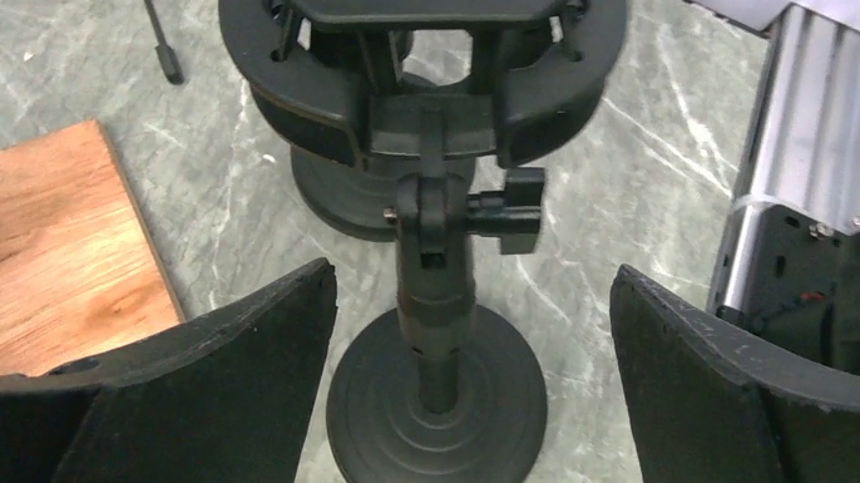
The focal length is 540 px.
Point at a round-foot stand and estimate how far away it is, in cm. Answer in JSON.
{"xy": [416, 457], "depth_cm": 26.3}
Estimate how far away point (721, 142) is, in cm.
38.3
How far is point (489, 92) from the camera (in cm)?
14.8
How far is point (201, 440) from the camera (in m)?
0.08
